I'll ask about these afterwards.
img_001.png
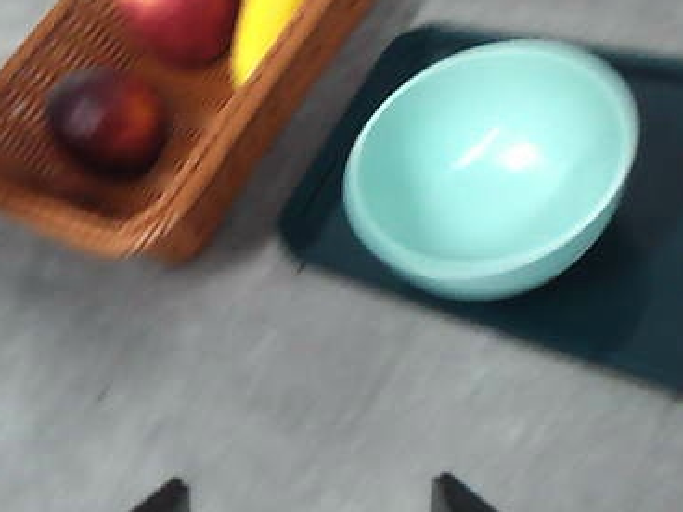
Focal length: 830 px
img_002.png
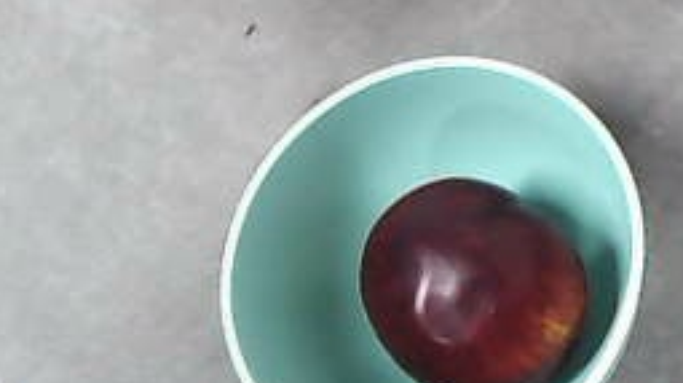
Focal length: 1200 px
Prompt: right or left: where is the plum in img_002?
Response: right

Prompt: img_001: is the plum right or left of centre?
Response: left

